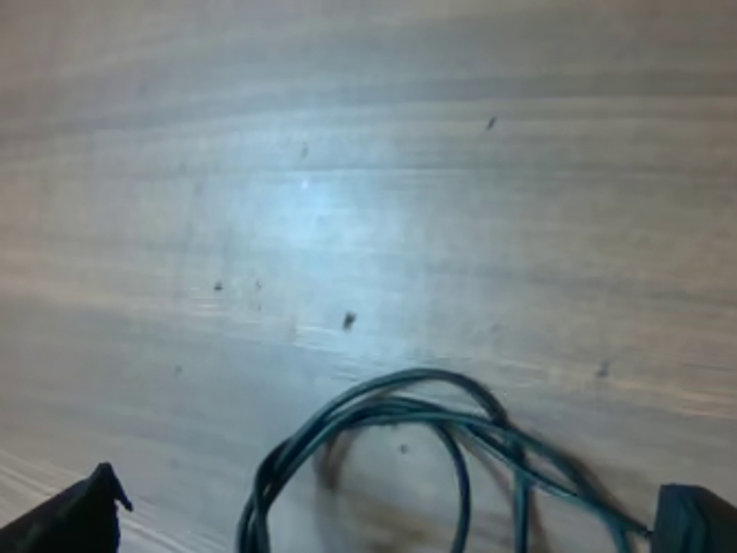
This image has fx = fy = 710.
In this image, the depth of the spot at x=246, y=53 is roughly 49.7 centimeters.
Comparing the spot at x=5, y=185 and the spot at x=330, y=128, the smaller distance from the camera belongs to the spot at x=330, y=128.
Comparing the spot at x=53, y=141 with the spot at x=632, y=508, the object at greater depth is the spot at x=53, y=141.
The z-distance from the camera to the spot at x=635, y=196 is 34.9 centimeters.
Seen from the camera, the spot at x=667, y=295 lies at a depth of 33.5 centimeters.
